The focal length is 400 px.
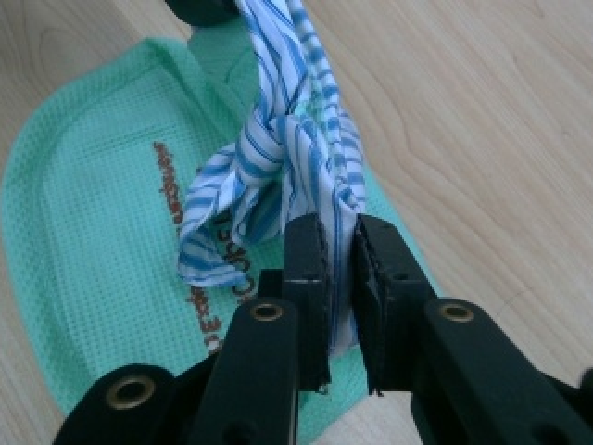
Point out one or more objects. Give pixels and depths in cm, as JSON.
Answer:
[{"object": "green cloth", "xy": [84, 241], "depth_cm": 16.0}, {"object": "strip", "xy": [317, 158], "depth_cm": 9.0}]

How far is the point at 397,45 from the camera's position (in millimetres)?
235

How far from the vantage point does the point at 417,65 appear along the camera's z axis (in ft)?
0.76

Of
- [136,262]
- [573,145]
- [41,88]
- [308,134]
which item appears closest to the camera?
[308,134]

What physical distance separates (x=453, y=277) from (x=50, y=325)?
0.17 meters

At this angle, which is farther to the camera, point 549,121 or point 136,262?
point 549,121

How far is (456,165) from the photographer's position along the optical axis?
8.24 inches

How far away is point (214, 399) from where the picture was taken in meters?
0.05

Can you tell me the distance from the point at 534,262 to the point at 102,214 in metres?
0.20

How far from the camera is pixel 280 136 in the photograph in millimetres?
100

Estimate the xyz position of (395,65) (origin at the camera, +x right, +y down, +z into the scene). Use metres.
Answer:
(0.057, -0.090, 0.229)

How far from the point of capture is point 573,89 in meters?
0.25

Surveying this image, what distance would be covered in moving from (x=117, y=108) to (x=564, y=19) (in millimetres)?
294

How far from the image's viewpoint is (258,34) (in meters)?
0.10

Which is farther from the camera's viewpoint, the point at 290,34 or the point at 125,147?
the point at 125,147

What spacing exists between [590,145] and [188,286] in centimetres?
23.7

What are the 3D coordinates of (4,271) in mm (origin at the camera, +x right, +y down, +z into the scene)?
(-110, 19, 153)

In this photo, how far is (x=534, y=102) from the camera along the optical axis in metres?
0.24
